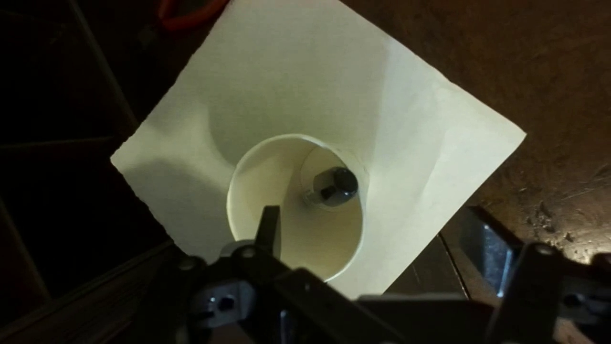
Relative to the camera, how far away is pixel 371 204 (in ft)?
0.99

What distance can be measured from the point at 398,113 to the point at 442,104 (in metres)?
0.03

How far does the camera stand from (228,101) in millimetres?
324

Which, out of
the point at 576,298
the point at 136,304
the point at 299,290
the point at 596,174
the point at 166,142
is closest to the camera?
the point at 299,290

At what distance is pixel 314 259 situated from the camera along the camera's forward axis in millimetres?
218

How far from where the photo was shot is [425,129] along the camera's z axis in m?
0.28

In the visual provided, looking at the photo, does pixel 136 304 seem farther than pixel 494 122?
Yes

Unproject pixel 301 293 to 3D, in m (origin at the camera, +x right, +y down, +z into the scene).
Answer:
(-0.001, 0.030, 0.089)

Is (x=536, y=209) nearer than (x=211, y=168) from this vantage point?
Yes

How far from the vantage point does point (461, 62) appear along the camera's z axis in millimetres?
268

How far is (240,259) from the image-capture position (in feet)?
0.37

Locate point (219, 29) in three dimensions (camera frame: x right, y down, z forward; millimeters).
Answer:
(-79, -130, 315)

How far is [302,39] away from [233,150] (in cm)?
11.7

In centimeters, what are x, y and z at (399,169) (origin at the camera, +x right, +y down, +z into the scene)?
(7.6, -0.4, 28.9)

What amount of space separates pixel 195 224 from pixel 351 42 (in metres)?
0.23

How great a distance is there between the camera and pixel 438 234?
29.2 cm

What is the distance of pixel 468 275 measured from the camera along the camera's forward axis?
291mm

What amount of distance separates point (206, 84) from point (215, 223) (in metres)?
0.13

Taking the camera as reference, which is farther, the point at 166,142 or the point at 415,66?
the point at 166,142

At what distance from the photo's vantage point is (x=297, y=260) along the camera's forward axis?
8.68 inches

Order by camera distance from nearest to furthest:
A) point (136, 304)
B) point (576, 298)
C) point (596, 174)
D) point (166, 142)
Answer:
point (576, 298)
point (596, 174)
point (136, 304)
point (166, 142)

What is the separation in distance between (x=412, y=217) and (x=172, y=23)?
0.899 feet

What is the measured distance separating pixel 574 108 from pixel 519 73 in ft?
0.15
